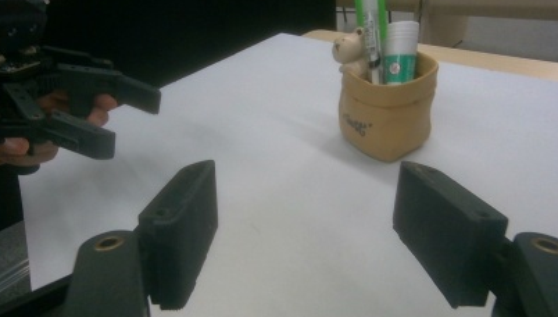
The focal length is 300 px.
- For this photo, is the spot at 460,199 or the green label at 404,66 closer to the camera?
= spot at 460,199
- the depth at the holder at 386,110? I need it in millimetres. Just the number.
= 239
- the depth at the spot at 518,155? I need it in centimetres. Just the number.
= 25.3
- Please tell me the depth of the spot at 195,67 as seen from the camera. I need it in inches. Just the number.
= 37.8
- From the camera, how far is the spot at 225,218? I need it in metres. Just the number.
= 0.256
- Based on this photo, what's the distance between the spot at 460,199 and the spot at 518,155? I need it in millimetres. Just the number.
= 237
